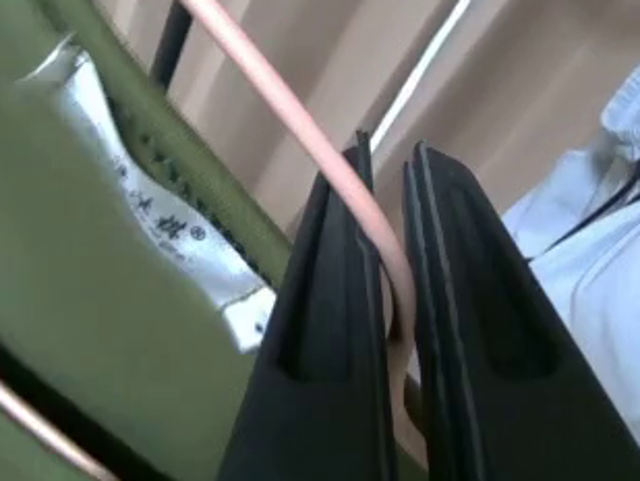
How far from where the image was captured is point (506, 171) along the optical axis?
73.9 cm

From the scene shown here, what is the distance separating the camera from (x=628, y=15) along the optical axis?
1.847 ft

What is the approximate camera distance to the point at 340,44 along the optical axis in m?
0.748

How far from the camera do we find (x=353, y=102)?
797 millimetres

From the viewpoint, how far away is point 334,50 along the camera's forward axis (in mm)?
760

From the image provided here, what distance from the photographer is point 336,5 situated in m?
0.722
